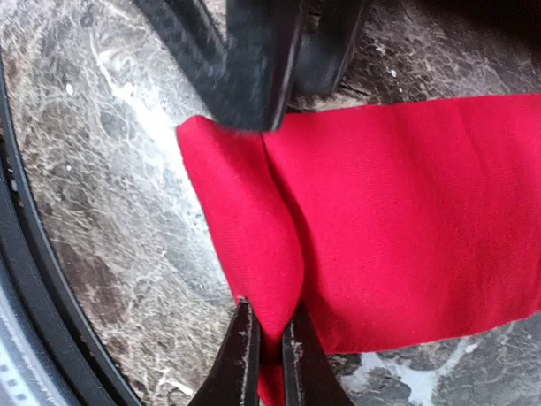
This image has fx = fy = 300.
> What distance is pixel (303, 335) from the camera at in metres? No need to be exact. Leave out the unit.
0.06
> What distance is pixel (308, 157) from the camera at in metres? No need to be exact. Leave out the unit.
0.09
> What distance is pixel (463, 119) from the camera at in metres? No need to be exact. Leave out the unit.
0.08
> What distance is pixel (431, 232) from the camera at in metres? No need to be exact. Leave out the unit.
0.08
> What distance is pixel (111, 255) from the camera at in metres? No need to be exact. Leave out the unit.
0.10
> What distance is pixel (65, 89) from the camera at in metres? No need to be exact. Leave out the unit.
0.10
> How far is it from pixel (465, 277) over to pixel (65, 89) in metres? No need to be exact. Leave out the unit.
0.17
